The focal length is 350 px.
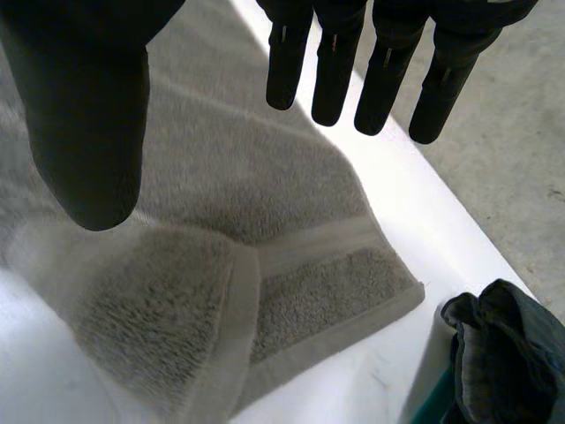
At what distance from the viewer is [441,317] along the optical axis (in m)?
0.353

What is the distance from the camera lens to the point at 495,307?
287 mm

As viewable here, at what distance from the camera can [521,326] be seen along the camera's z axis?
0.829 ft

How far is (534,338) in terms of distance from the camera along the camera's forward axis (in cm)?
23.2

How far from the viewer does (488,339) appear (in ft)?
0.845

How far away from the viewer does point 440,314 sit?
13.98 inches

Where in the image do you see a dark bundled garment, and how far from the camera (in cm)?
[508,353], 24.1 cm
